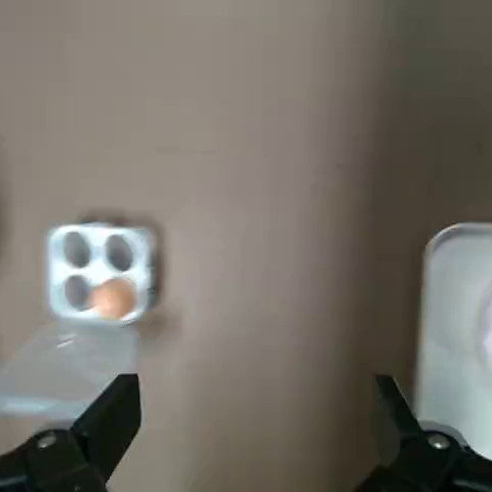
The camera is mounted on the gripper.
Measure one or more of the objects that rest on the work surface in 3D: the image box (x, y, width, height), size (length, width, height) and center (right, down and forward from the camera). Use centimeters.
1. egg carton: [46, 222, 110, 103]; [11.3, 10.5, 2.9]; [-15.3, 2.8, 44.4] cm

